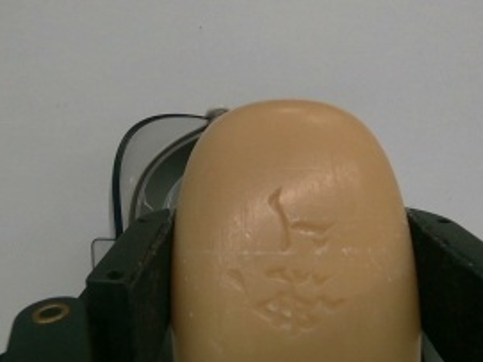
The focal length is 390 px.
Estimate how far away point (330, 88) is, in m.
0.219
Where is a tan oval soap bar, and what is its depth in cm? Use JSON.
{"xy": [296, 325], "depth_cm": 7.5}
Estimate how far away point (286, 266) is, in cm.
7.9
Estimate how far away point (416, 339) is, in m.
0.083
